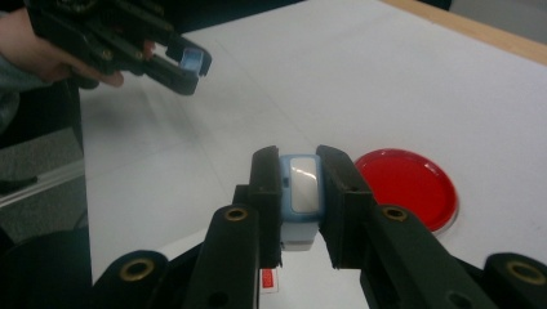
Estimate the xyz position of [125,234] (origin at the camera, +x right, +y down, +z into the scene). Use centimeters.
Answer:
(-11.3, 6.2, 21.4)

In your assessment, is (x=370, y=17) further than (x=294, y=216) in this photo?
Yes

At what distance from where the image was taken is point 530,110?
0.274 meters

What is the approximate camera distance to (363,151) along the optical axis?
10.00 inches

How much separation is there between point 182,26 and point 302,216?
0.485 metres

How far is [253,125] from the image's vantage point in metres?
0.290

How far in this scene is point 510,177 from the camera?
0.730 ft

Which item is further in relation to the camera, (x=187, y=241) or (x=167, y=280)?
(x=187, y=241)

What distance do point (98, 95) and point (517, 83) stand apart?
48.5cm

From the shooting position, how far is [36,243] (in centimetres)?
32.5

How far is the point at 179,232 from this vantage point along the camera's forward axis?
213 mm

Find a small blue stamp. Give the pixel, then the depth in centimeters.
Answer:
(301, 187), 8.9 centimeters

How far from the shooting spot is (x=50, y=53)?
0.723 ft

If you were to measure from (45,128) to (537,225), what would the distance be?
1524mm

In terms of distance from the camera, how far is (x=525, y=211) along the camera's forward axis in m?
0.201

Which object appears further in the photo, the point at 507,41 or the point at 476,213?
the point at 507,41

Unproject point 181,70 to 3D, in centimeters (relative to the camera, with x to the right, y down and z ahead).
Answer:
(-7.3, -6.8, 22.4)

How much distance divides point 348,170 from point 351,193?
0.014 m
